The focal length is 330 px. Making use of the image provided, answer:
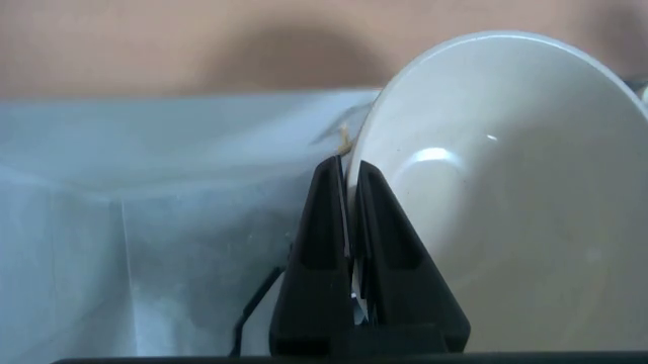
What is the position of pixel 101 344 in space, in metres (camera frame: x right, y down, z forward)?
(-0.415, 0.294, 0.617)

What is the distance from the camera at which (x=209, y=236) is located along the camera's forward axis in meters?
0.848

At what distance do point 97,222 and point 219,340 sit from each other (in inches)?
16.44

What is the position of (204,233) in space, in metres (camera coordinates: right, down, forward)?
(-0.303, 0.116, 0.843)

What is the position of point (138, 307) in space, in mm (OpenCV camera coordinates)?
(-441, 287, 788)

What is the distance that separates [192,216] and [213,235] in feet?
0.225

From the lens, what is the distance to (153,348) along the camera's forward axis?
79.9 cm

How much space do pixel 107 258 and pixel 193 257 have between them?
0.644 ft

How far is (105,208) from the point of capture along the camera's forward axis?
0.691 meters

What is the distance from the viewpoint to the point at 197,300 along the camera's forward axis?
83.6 cm

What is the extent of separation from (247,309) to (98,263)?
1.194 ft

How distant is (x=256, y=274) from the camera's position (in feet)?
2.913

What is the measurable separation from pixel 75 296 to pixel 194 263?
29.8cm

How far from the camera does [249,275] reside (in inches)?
34.73

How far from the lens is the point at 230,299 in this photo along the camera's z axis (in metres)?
0.862

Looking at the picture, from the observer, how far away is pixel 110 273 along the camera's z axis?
0.684m

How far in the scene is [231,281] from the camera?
86.5cm

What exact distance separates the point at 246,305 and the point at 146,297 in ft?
0.788
